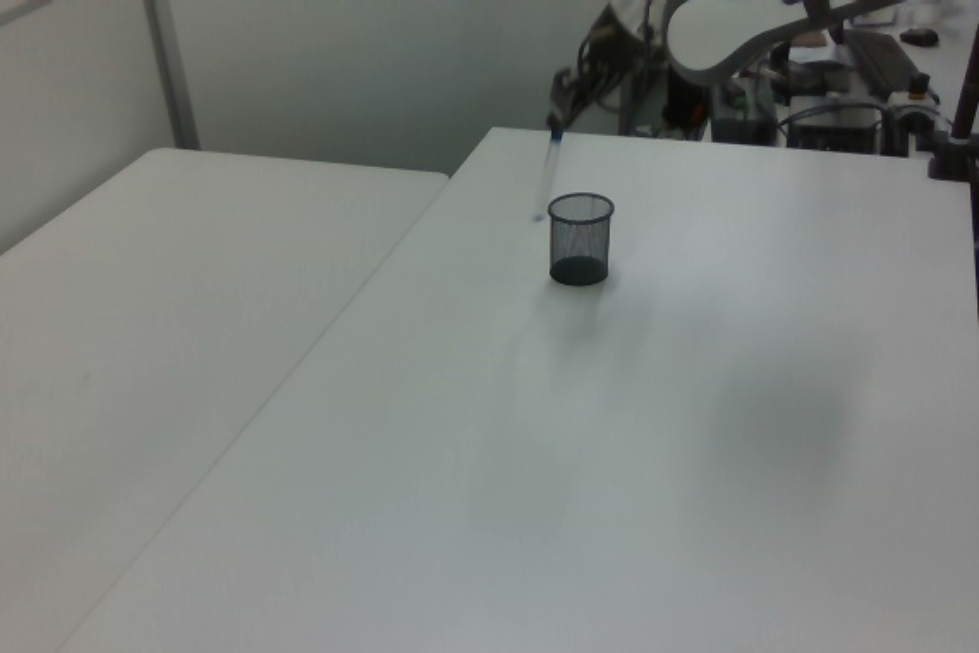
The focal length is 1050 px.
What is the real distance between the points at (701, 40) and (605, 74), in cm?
23.9
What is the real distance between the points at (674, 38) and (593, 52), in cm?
18.7
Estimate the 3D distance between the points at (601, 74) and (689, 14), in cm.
22.9
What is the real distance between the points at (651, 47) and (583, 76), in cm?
8.3
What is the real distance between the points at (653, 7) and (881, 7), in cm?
25.6
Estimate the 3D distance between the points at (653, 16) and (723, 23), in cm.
15.0
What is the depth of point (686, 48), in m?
1.013
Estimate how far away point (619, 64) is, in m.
1.184
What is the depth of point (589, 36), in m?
1.195
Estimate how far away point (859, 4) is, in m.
0.923
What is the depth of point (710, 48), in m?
1.001
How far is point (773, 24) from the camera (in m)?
0.967
